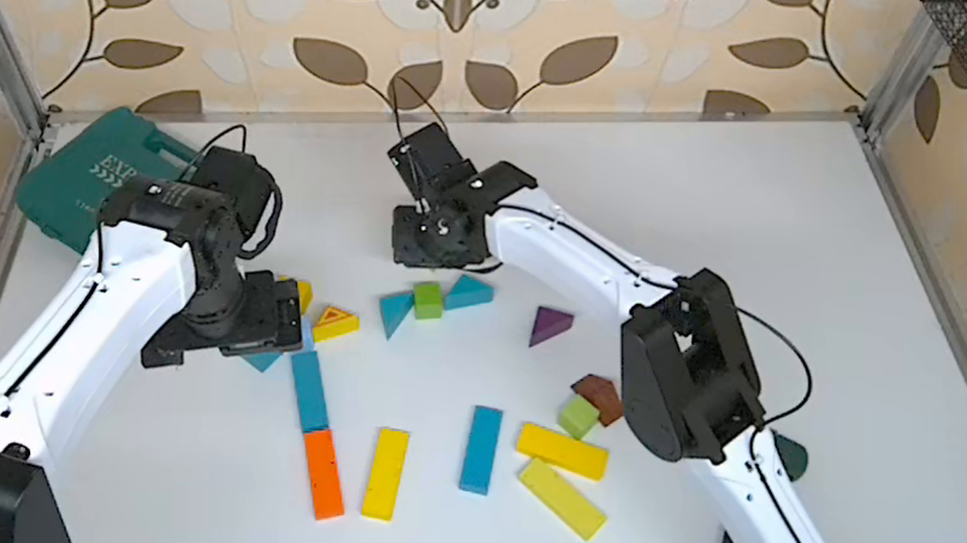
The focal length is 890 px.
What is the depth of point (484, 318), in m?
1.028
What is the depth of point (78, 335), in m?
0.509
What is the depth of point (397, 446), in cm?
92.6
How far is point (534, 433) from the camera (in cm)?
93.9
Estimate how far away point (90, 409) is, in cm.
50.3
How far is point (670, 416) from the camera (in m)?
0.648
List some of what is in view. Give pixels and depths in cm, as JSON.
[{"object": "orange rectangular block", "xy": [324, 479], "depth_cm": 90.1}, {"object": "yellow rectangular block", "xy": [385, 473], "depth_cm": 90.4}, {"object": "purple triangle block", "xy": [545, 326], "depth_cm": 99.4}, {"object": "teal long block upright", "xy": [485, 436], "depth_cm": 93.2}, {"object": "lime yellow rectangular block", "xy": [535, 473], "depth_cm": 90.1}, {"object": "yellow rectangular block", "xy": [535, 442], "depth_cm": 93.0}]
